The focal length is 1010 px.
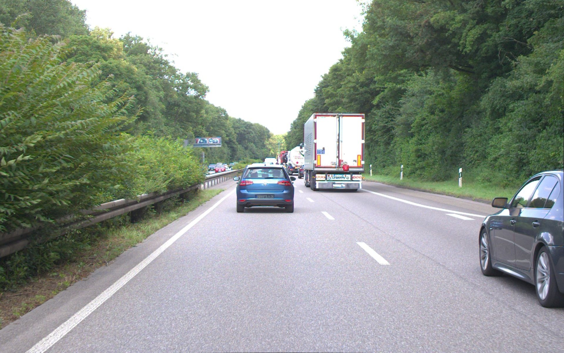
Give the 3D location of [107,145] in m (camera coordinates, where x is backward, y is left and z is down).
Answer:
(-13.75, 2.35, -0.37)

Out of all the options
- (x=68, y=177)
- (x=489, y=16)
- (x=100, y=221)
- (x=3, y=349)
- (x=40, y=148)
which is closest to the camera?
(x=3, y=349)

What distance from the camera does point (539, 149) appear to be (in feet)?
142

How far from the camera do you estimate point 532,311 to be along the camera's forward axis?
33.7ft

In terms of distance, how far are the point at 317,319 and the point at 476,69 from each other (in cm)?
5234

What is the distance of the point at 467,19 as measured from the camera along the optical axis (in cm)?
5308

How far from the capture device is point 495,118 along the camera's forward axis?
54386 mm

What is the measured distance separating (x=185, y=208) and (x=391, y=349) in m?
22.3

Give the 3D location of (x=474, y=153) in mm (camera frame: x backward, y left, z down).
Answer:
(-57366, -11103, -1071)

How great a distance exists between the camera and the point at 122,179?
655 inches

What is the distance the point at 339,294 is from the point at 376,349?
3.45 m

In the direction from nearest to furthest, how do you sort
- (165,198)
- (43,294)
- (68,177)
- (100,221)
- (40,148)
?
(40,148) < (43,294) < (68,177) < (100,221) < (165,198)

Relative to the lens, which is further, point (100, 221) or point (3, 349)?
point (100, 221)

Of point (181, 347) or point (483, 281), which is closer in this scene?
point (181, 347)

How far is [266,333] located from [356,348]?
98 cm

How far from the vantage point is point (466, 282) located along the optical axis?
498 inches

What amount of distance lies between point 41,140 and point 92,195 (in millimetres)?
3590

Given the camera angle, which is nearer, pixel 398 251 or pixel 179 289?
pixel 179 289

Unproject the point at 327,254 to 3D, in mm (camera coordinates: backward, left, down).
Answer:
(-16424, -766, 1324)

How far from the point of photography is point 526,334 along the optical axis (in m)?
8.95

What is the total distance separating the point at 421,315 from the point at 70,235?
6.08m

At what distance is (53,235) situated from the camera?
1242 centimetres

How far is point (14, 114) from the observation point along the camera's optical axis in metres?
10.5
